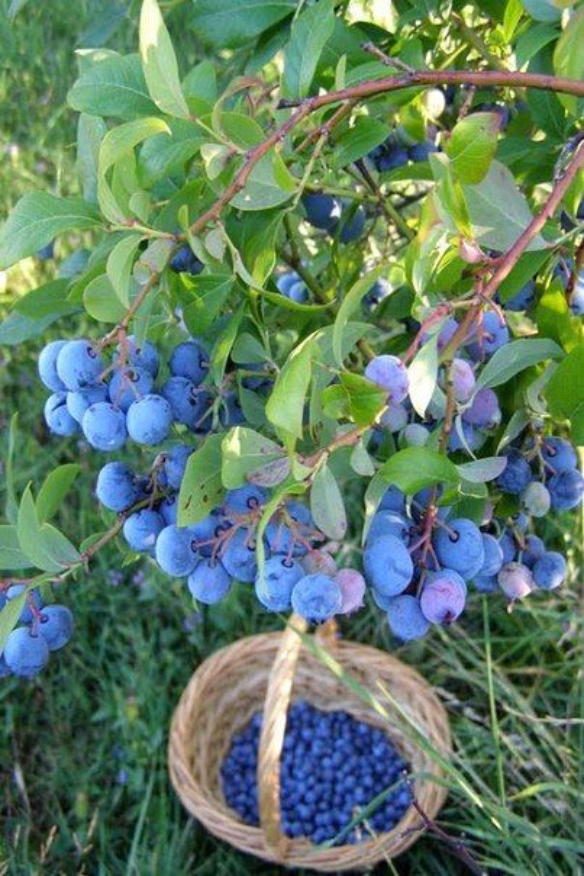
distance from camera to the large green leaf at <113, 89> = 21.6 inches.
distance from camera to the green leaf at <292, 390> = 18.8 inches.
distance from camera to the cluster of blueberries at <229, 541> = 21.2 inches.
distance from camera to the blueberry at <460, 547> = 20.7 inches.
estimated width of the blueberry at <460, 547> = 0.7 inches.
